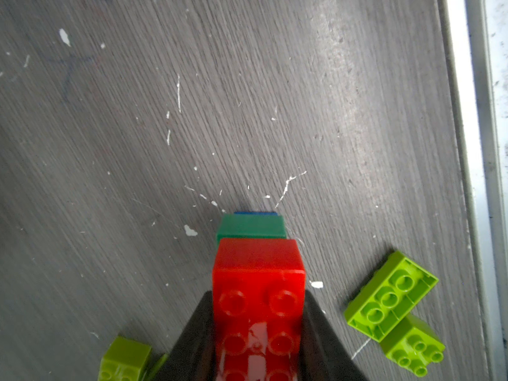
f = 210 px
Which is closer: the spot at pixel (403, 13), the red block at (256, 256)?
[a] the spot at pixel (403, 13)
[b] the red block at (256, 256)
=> [b]
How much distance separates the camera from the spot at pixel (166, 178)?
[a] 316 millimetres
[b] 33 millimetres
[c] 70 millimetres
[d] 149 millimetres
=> [d]
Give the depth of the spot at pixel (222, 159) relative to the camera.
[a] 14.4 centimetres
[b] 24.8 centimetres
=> [a]
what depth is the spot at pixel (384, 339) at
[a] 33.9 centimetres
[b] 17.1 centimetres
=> [b]
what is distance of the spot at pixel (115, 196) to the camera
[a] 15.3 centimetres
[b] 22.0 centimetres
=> [a]
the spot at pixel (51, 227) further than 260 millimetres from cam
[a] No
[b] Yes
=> [a]
